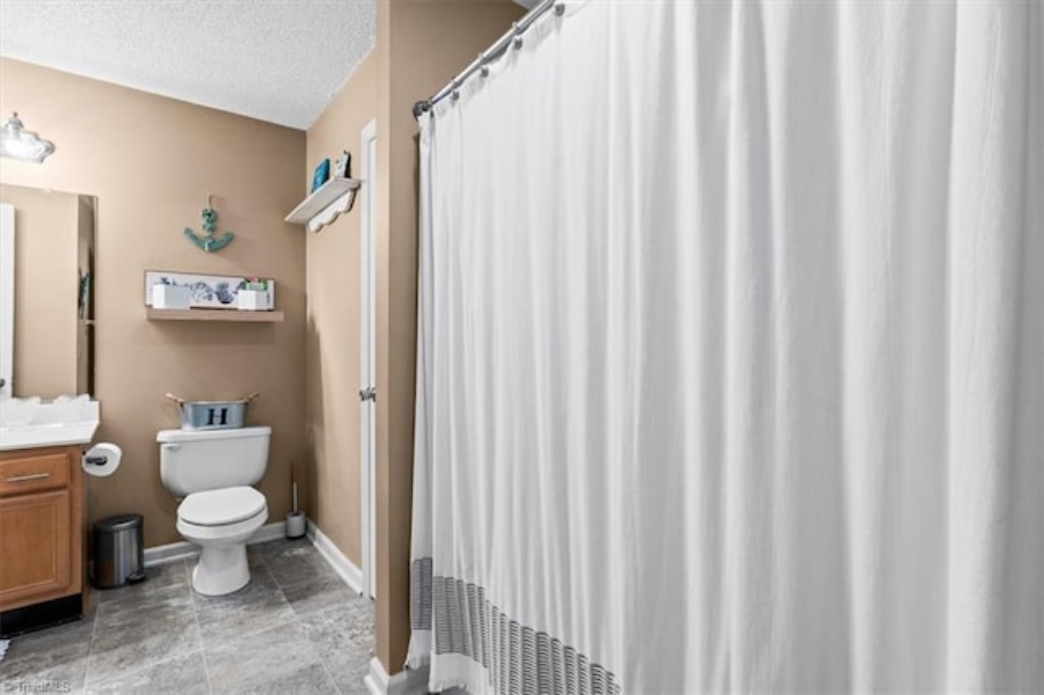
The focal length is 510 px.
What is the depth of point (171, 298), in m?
2.820
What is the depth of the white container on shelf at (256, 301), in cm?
304.1
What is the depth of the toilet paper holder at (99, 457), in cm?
254.3
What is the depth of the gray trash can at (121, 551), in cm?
263.9
